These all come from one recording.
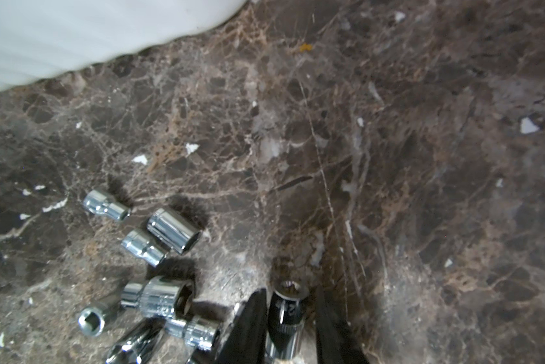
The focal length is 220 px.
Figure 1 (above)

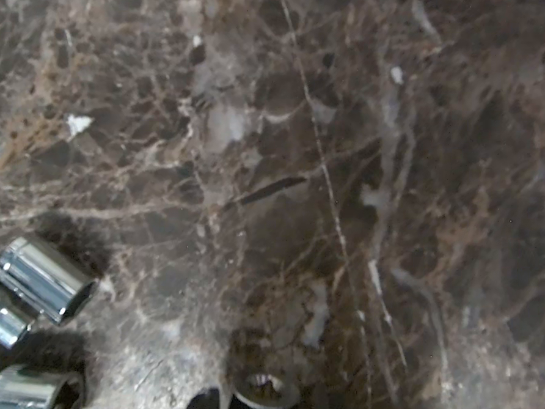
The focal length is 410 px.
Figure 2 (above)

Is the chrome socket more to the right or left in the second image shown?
Left

